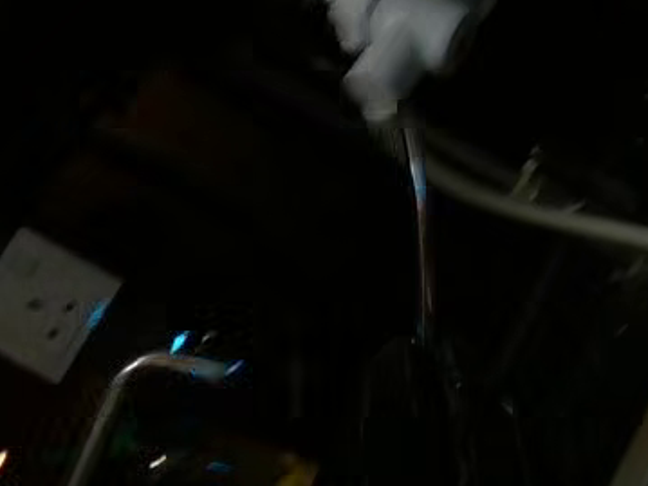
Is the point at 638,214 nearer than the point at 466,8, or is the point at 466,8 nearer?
the point at 466,8

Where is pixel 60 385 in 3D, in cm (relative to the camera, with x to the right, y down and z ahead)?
(-18.8, 10.2, 52.0)

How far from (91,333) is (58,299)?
0.115 ft

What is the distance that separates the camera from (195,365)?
29.0cm

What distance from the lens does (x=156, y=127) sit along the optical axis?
1.853 ft

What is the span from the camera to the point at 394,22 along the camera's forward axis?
33.2 cm

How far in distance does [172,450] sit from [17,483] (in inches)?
5.33

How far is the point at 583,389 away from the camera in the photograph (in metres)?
0.492

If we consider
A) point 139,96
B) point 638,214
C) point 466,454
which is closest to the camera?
point 466,454

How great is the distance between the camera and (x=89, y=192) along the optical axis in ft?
1.808

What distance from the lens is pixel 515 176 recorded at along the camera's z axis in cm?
50.7

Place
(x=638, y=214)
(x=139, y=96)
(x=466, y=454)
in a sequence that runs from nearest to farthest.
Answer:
(x=466, y=454), (x=638, y=214), (x=139, y=96)

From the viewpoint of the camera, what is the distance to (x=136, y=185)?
1.821 feet

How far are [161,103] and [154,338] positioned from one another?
0.182 meters

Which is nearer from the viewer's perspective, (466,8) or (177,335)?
(466,8)

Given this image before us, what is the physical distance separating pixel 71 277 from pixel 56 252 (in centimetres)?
2.2

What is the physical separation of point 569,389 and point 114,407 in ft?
1.105

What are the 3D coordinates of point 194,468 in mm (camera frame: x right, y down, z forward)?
(-82, 142, 451)

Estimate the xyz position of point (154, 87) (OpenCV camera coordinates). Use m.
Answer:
(-0.131, -0.120, 0.571)

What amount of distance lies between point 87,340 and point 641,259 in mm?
404

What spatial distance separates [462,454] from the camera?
0.074 m

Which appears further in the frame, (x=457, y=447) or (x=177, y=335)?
(x=177, y=335)

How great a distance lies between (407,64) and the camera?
0.330 metres
